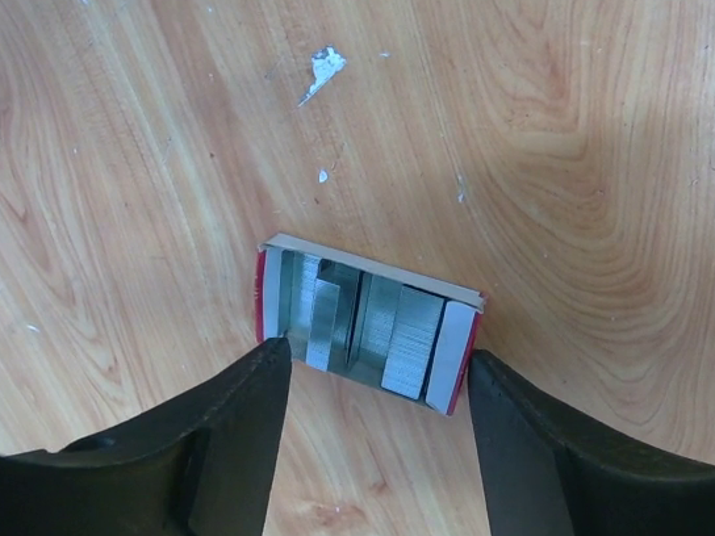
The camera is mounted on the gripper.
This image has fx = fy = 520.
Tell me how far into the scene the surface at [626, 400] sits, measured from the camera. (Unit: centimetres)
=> 13.5 centimeters.
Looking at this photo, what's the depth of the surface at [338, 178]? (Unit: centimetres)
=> 14.6 centimeters.
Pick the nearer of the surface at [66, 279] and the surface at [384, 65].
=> The surface at [384, 65].
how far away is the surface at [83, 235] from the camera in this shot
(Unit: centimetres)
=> 20.0 centimeters.
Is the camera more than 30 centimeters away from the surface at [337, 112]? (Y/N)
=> N.
